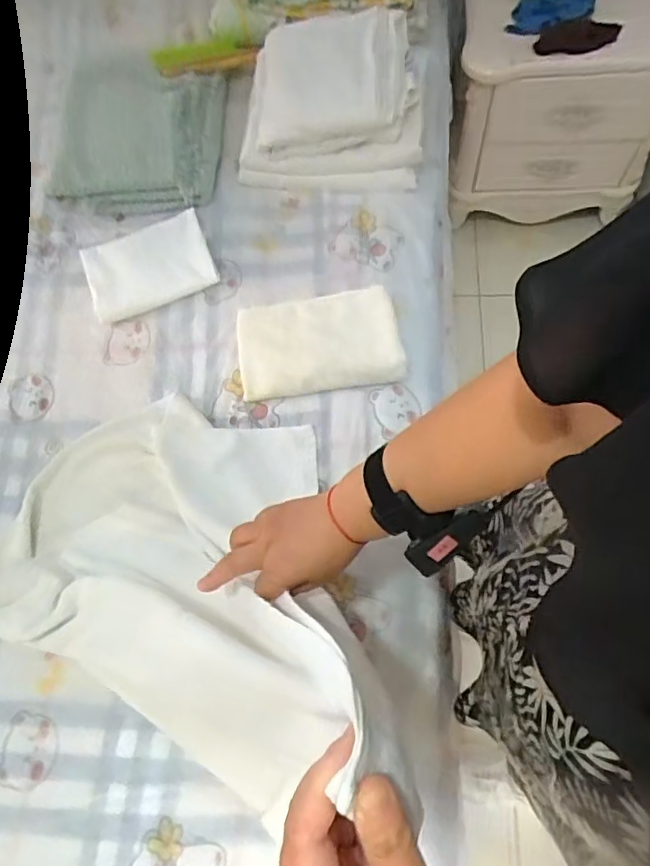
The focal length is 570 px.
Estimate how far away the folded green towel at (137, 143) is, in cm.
98.1
